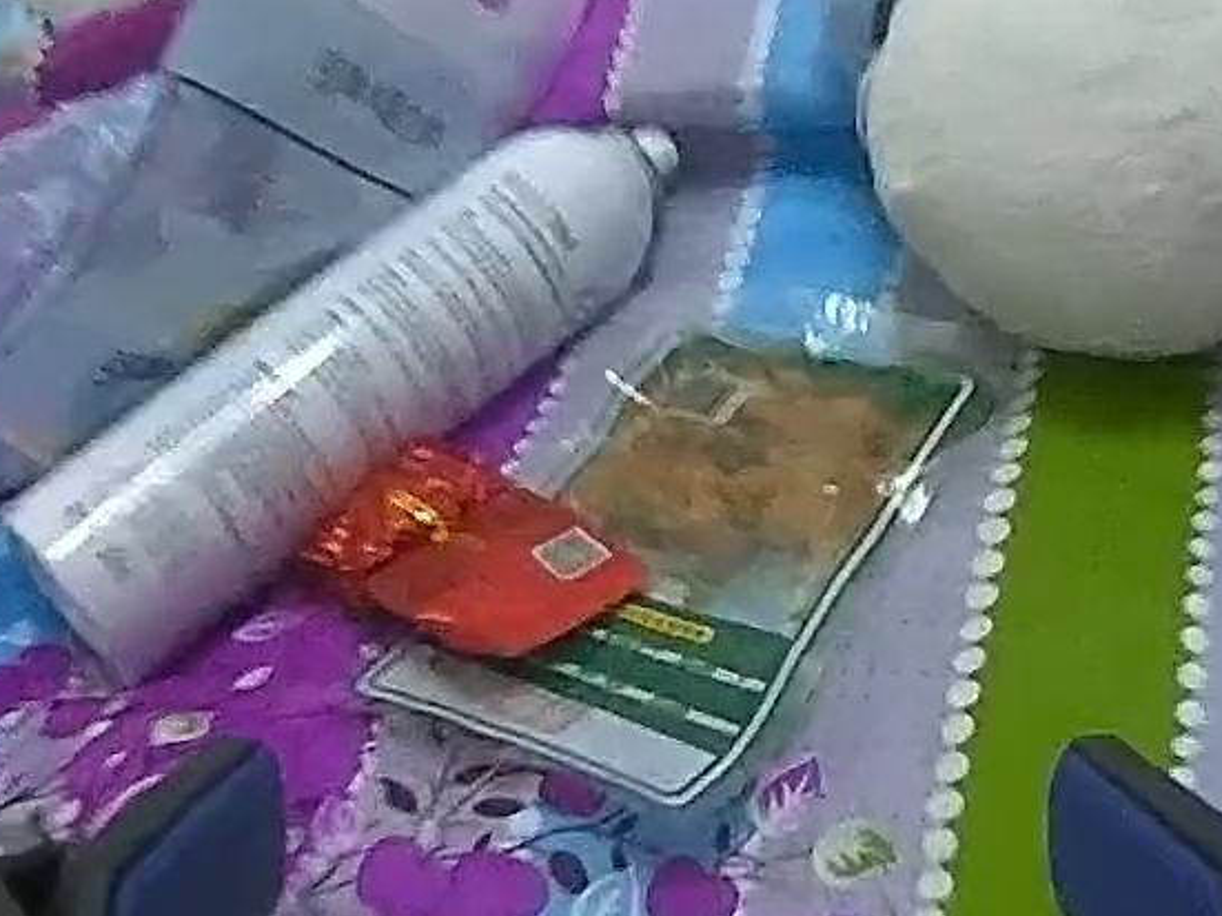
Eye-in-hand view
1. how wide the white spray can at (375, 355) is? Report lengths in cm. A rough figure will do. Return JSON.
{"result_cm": 5}
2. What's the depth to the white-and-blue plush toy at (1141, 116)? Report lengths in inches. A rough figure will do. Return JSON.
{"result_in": 15}
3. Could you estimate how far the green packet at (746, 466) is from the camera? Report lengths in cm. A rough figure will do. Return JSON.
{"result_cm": 41}
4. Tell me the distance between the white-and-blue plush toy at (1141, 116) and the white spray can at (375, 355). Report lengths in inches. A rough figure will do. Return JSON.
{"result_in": 8}
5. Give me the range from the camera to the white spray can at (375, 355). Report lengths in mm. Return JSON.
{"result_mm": 446}
